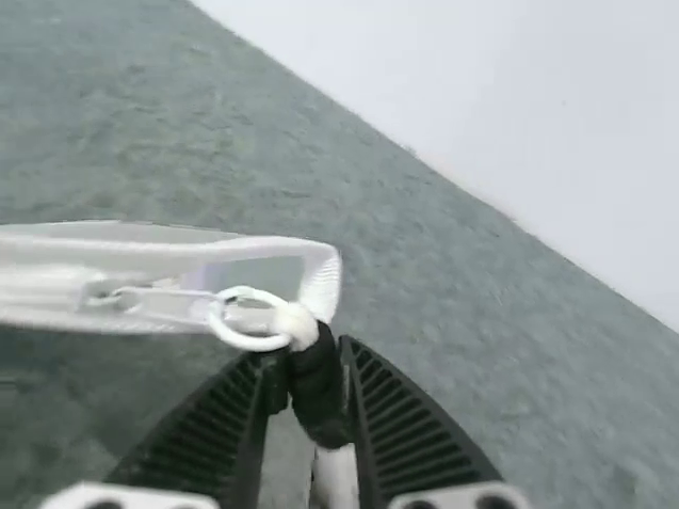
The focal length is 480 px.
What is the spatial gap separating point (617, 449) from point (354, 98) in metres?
0.424

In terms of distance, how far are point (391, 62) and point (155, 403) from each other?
38.7cm

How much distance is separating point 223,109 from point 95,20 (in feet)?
0.487

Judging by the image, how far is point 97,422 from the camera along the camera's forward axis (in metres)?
0.258

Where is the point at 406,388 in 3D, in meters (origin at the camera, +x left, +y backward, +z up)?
(-0.015, -0.107, -0.030)

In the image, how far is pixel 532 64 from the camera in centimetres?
44.8

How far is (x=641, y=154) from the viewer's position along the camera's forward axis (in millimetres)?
468

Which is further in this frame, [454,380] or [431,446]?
[454,380]

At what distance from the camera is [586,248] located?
1.788ft

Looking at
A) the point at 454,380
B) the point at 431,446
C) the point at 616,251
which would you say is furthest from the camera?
the point at 616,251

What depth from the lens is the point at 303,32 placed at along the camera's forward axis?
19.71 inches

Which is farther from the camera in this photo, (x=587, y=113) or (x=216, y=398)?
(x=587, y=113)

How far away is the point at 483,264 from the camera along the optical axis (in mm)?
484

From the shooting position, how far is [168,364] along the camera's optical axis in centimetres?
28.3

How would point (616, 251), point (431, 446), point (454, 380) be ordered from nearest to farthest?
point (431, 446) < point (454, 380) < point (616, 251)

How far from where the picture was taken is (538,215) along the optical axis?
0.540m

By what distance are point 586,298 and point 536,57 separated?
0.848 feet

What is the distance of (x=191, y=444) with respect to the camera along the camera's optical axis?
0.292ft

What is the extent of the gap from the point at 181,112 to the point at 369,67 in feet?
0.641

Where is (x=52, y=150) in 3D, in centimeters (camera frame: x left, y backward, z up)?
(21.8, -37.2, 7.9)

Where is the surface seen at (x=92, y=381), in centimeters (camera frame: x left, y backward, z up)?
(13.5, -26.7, -6.9)

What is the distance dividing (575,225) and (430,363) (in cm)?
26.9
